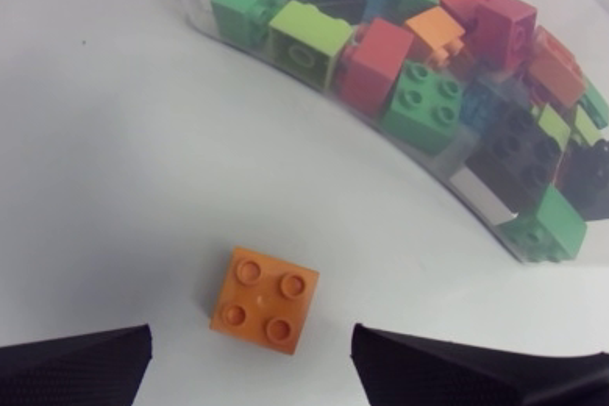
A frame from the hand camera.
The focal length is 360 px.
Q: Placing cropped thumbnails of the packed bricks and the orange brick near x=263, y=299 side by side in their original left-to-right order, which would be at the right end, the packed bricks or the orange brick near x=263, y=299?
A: The packed bricks
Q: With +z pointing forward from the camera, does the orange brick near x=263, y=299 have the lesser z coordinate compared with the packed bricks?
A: No
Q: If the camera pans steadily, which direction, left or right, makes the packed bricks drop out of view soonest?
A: Left
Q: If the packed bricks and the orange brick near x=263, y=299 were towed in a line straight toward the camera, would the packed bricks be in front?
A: Yes
